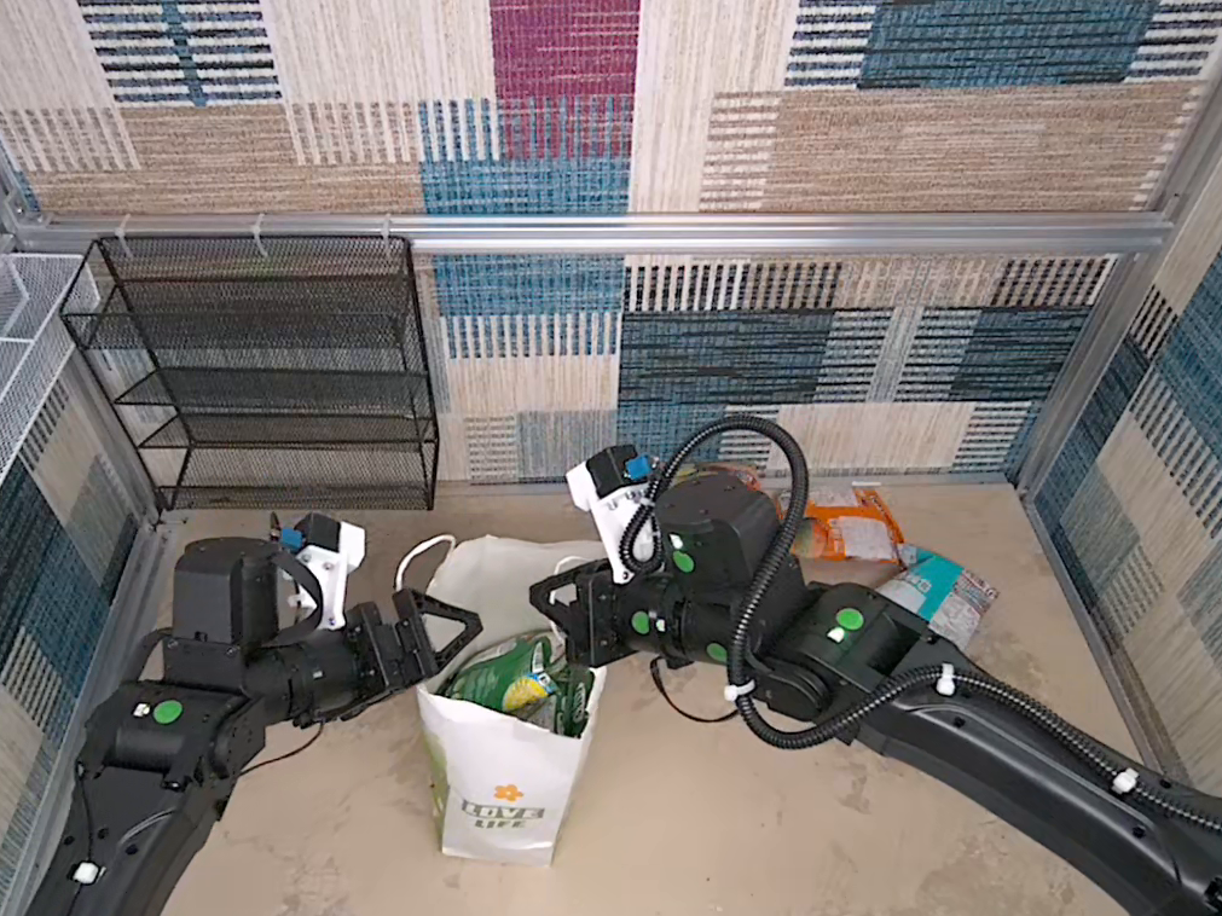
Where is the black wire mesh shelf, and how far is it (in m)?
(259, 371), 1.129 m
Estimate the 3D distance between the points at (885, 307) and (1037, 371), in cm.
23.8
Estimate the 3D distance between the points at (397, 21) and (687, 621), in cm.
61.6
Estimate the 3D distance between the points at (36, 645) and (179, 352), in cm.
37.9
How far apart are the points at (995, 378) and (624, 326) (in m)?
0.485
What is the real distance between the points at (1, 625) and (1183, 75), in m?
1.289
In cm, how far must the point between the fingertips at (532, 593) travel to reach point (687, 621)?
16.3
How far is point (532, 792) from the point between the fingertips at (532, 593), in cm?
18.0
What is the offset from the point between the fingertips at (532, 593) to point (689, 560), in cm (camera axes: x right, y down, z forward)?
9.8, -2.3, -17.2
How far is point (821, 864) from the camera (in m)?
0.912
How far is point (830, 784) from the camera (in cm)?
96.5
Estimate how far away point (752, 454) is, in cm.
126.5
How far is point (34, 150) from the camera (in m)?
0.905
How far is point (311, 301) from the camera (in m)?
1.052
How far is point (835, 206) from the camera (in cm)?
98.6
